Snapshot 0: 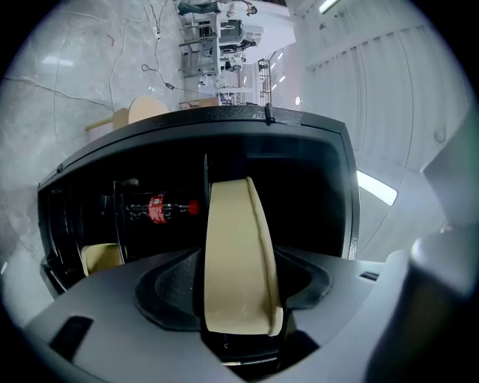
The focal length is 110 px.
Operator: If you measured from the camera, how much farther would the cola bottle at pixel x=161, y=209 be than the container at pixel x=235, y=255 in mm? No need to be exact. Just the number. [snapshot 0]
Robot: 98
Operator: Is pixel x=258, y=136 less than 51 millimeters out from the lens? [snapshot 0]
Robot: Nope.
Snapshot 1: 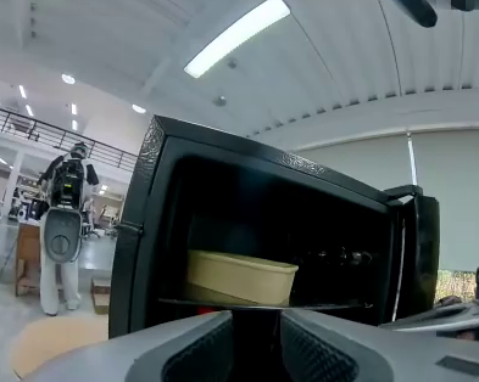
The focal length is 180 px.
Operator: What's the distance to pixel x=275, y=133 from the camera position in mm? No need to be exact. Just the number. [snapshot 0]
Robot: 92
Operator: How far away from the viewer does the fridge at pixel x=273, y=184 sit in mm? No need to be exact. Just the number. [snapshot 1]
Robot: 199
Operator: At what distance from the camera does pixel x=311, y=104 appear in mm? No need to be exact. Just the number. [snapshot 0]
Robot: 1961
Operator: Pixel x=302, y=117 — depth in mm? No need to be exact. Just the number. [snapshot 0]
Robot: 93
